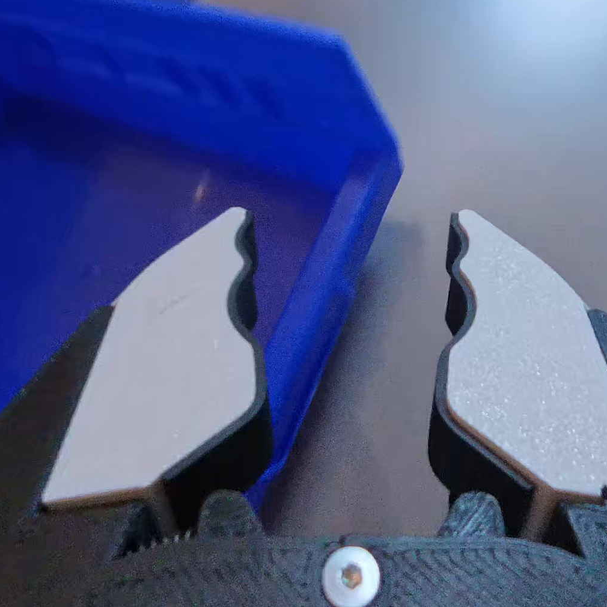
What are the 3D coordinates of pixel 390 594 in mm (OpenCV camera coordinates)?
(9, 29, 52)

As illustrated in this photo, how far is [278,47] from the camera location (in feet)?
0.54

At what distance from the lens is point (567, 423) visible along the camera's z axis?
0.07 m

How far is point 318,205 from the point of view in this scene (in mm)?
248

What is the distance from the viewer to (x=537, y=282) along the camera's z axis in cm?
9.4

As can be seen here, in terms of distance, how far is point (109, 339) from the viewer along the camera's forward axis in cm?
8.9

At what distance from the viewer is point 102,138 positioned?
305mm

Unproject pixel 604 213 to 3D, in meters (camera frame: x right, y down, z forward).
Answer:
(0.138, -0.042, 0.203)

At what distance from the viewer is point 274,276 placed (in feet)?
0.81

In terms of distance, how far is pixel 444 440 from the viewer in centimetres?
7.4

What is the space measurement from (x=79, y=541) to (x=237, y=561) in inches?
0.81

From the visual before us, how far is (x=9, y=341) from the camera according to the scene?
0.962ft

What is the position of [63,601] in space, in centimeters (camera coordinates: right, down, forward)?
(-2.4, 3.0, 5.8)
